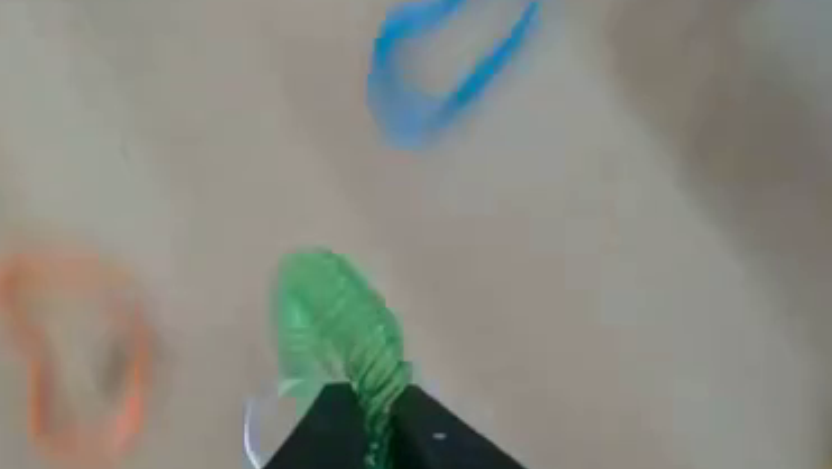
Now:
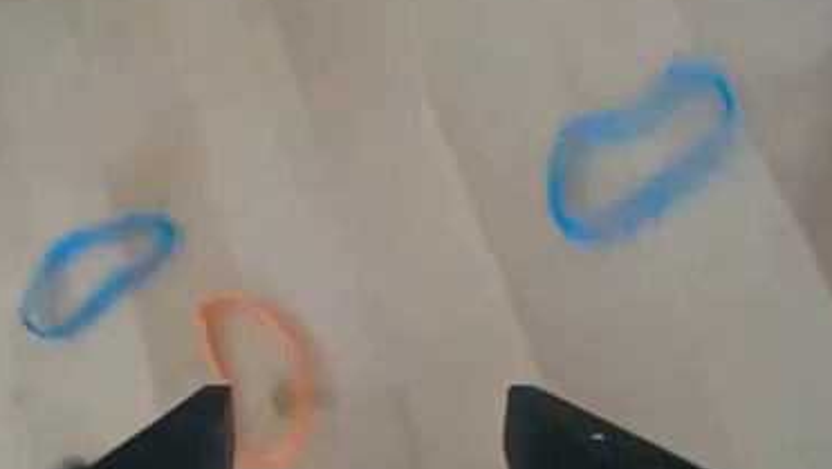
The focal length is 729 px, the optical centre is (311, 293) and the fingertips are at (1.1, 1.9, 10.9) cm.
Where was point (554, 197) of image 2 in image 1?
[381, 96]
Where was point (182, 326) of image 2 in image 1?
out of view
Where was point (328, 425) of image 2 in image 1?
[170, 381]
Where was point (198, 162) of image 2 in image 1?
out of view
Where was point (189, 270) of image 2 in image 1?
out of view
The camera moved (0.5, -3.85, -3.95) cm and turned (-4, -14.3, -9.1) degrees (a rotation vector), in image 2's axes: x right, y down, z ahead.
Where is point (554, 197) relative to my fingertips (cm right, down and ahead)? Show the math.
Same point in image 1: (381, 96)
Lens distortion: small
With the camera's turn undone = (381, 96) rotated by (4, 14.3, 9.1) degrees = (615, 56)
Disparity in y = 56 - 197 = -141 px
Pixels from centre = 56 - 293 = -237 px
Depth = (focal length * move down - pixels from centre * move ahead) / disparity = (729 * (-3.85) - (-237) * (-3.95)) / (-141) = (-2806.65 - 936.15) / (-141) = -3742.8 / (-141) = 26.5 cm
Right of the camera = (x - centre x) * depth / focal length = (554 - 311) * 26.5 / 729 = 8.8 cm
Down from the camera = (y - centre y) * depth / focal length = (197 - 293) * 26.5 / 729 = -3.5 cm
From the fingertips = (right, down, depth) - fingertips = (8.8, -3.5, 26.5) - (1.1, 1.9, 10.9) = (7.7, -5.4, 15.6) cm
Between the fingers? no
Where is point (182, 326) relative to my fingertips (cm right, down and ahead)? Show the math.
Same point in image 1: out of view, so can't triangulate
Estimated depth ~ 29.4 cm
Right of the camera = (x - centre x) * depth / focal length = (182 - 311) * 29.4 / 729 = -5.2 cm
Down from the camera = (y - centre y) * depth / focal length = (326 - 293) * 29.4 / 729 = 1.3 cm
From the fingertips = (right, down, depth) - fingertips = (-5.2, 1.3, 29.4) - (1.1, 1.9, 10.9) = (-6.3, -0.6, 18.5) cm
Between the fingers? no
